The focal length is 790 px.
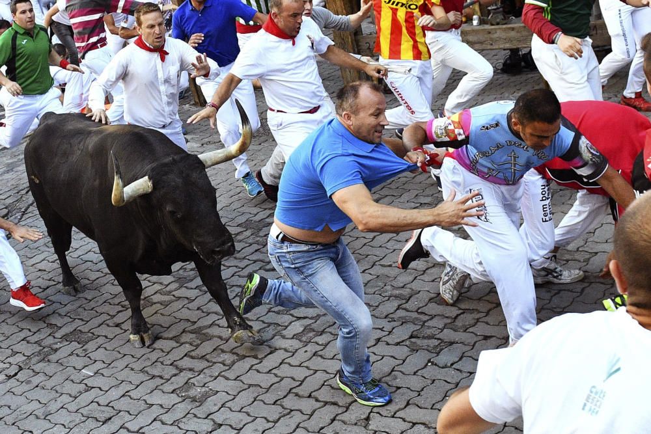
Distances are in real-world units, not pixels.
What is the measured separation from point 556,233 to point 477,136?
143 cm

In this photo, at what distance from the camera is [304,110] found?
23.6ft

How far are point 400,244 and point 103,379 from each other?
8.94 ft

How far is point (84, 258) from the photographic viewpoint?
26.0 ft

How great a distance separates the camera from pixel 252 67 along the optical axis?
273 inches

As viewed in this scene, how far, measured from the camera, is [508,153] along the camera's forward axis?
191 inches

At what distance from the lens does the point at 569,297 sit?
5738 millimetres

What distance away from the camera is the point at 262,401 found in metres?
5.18

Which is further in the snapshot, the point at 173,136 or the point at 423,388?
the point at 173,136

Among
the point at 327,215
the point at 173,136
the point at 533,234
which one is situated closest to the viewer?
the point at 327,215

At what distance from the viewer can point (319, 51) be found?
24.2 feet

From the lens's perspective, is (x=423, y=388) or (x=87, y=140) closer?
(x=423, y=388)

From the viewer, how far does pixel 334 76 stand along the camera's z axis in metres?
12.4

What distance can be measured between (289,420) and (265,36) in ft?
11.6

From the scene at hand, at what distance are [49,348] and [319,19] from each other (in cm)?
437

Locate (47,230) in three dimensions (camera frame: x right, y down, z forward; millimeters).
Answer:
(-2602, 128, 7445)

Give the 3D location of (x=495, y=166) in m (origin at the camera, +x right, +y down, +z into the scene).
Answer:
(1.05, -0.31, 4.94)

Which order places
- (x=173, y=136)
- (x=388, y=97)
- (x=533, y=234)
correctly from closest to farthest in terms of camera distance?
(x=533, y=234), (x=173, y=136), (x=388, y=97)

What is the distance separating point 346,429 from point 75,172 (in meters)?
3.33

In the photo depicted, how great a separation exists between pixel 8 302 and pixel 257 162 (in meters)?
3.32

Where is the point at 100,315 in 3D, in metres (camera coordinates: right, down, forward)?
(-1.93, 0.84, 6.83)

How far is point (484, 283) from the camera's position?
6129mm
